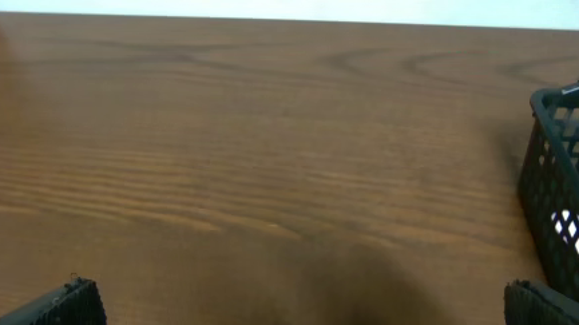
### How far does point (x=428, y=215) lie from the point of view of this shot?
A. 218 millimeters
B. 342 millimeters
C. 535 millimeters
B

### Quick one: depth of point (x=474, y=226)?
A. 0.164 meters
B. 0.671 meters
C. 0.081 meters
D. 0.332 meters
D

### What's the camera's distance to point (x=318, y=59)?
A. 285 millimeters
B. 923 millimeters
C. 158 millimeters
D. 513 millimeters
D

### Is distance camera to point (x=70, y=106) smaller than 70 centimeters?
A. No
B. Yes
B

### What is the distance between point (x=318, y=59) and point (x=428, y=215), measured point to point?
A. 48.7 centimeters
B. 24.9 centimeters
B

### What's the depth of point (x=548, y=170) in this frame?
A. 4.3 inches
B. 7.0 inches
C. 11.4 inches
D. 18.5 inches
C

